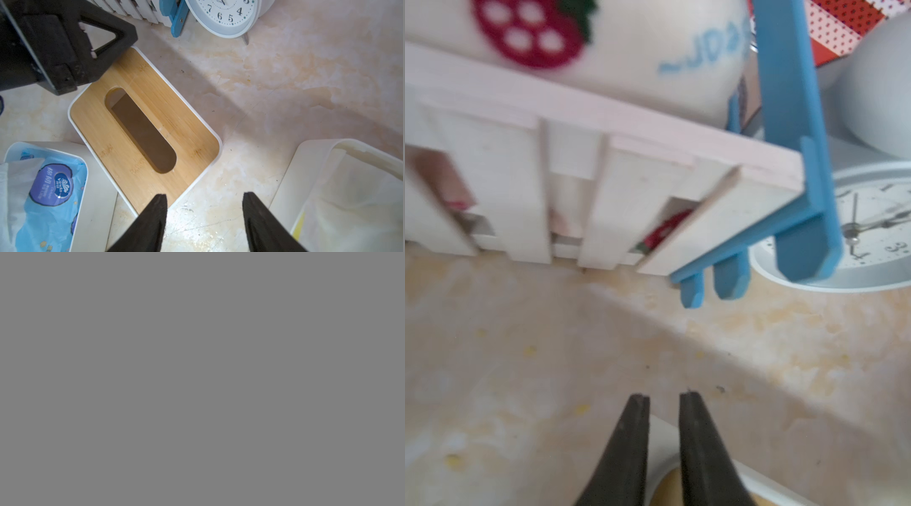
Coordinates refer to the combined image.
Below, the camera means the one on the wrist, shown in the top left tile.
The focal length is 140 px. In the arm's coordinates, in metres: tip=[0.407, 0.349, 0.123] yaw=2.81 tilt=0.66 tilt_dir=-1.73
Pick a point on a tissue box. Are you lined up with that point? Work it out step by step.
Tissue box: pixel (185, 130)
Spot straight below the gripper: (212, 178)
Error right in the picture ~ -0.024 m
Error up in the picture ~ 0.053 m
Picture right, in the arm's axes = (cos(yaw), sin(yaw)) = (cos(2.81), sin(2.81)) = (-0.946, 0.326)
Picture up, in the arm's axes = (-sin(yaw), cos(yaw)) = (-0.326, -0.946)
Move = error right * picture right + error up * picture up = -0.024 * (-0.946, 0.326) + 0.053 * (-0.326, -0.946) = (0.005, -0.058) m
Target = tip + move = (0.407, 0.349) + (0.005, -0.058) = (0.412, 0.291) m
Length of the move = sqrt(0.005**2 + (-0.058)**2) = 0.058 m
Lined up (within 0.02 m)? 0.058 >= 0.02, so no
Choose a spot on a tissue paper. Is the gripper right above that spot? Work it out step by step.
Tissue paper: pixel (50, 192)
Spot straight below the gripper: (212, 178)
Error right in the picture ~ -0.186 m
Error up in the picture ~ -0.011 m
Picture right, in the arm's axes = (cos(yaw), sin(yaw)) = (cos(2.81), sin(2.81)) = (-0.946, 0.326)
Picture up, in the arm's axes = (-sin(yaw), cos(yaw)) = (-0.326, -0.946)
Move = error right * picture right + error up * picture up = -0.186 * (-0.946, 0.326) + (-0.011) * (-0.326, -0.946) = (0.180, -0.050) m
Target = tip + move = (0.407, 0.349) + (0.180, -0.050) = (0.587, 0.299) m
Length of the move = sqrt(0.180**2 + (-0.050)**2) = 0.187 m
Lined up (within 0.02 m)? 0.187 >= 0.02, so no
